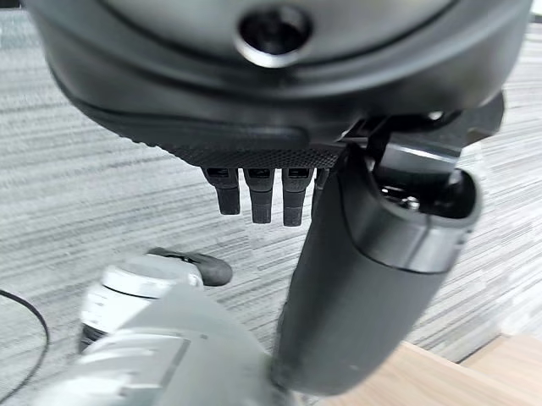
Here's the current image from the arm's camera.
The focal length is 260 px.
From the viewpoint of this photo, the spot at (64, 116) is 510 millimetres away.
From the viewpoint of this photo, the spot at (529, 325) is 863 millimetres away.
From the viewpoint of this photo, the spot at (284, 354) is 86 millimetres away.
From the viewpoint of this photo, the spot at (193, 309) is 187 millimetres away.
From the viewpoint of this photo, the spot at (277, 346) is 92 millimetres away.
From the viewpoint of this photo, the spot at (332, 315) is 66 millimetres away.
